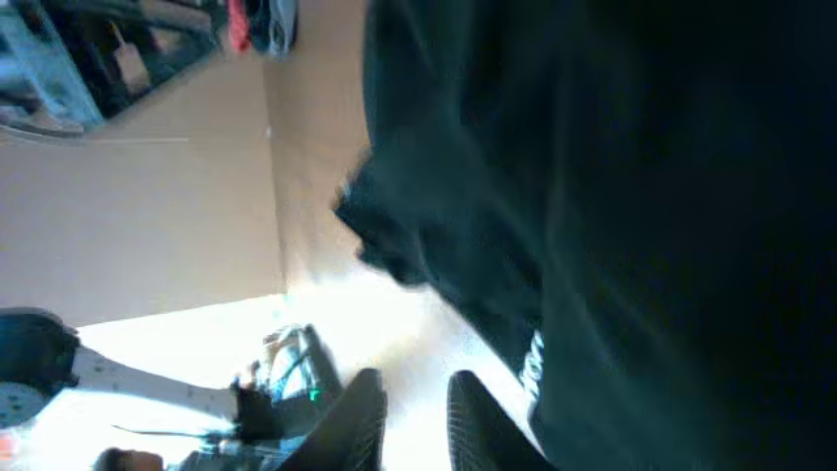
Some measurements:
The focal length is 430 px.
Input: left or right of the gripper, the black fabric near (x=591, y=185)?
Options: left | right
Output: right
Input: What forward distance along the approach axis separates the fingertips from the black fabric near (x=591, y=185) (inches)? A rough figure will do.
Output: 1 in
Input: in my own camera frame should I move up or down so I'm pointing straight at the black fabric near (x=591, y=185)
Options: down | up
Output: up
